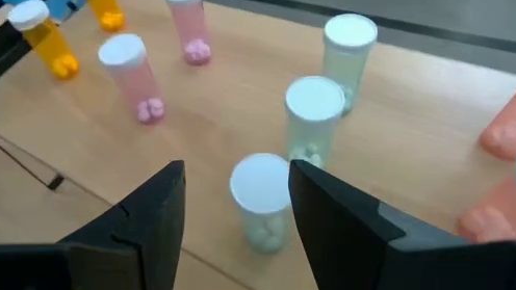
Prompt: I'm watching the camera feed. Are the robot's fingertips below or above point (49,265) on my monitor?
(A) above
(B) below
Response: (A) above

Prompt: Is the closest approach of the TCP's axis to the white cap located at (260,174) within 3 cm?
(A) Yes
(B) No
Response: (A) Yes

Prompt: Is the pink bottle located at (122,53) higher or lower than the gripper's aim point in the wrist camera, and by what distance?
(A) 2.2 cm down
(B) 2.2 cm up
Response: (B) 2.2 cm up

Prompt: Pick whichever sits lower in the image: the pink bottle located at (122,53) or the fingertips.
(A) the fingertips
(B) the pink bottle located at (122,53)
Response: (A) the fingertips

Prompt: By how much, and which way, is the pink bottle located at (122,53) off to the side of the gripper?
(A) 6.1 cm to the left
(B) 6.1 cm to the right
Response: (A) 6.1 cm to the left

